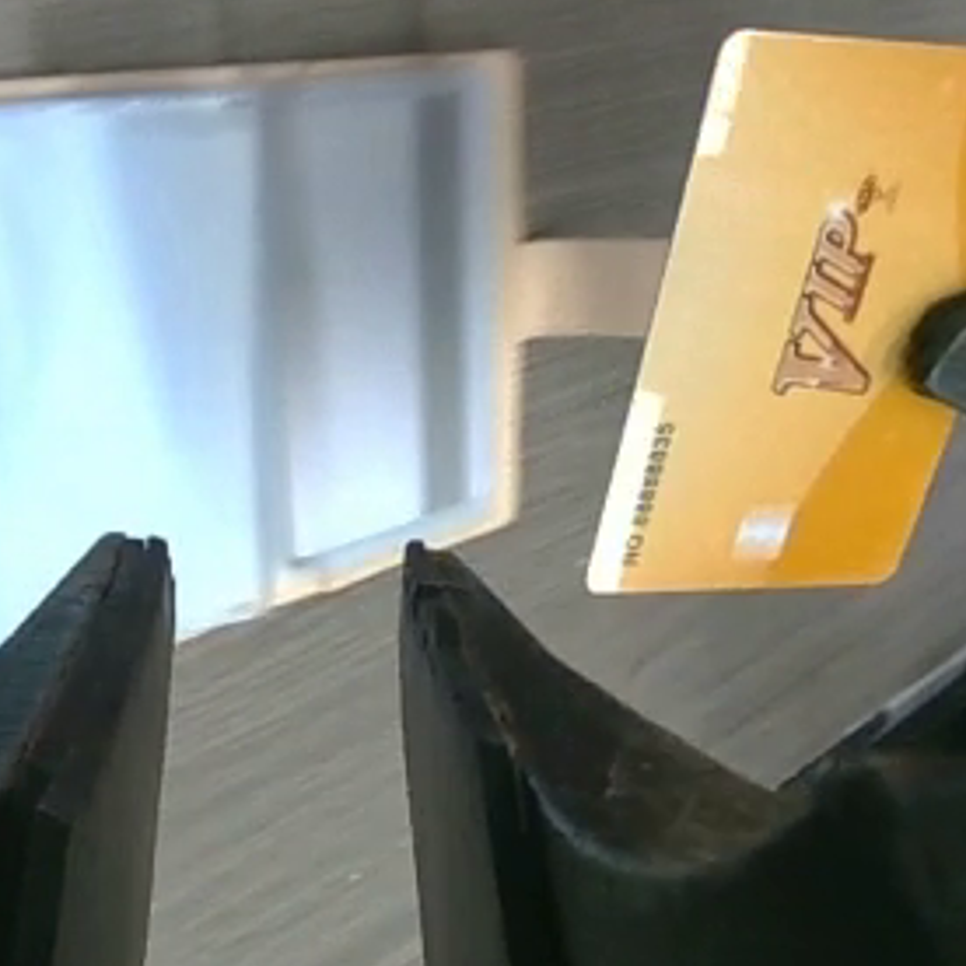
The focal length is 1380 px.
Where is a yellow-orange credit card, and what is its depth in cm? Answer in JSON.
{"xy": [873, 173], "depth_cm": 18.1}
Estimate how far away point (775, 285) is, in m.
0.186
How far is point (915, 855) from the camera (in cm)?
3.3
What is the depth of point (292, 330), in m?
0.258
